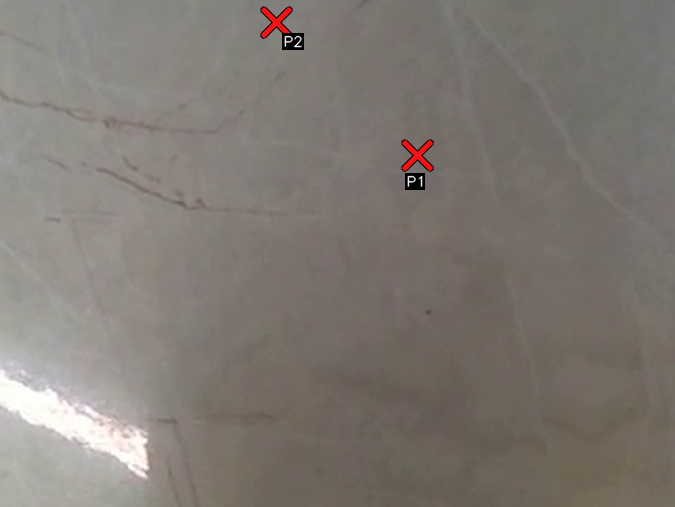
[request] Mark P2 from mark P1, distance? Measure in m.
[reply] 0.017 metres
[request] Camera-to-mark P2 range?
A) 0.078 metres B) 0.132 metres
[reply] A)
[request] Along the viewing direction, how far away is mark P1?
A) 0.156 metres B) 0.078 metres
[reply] B)
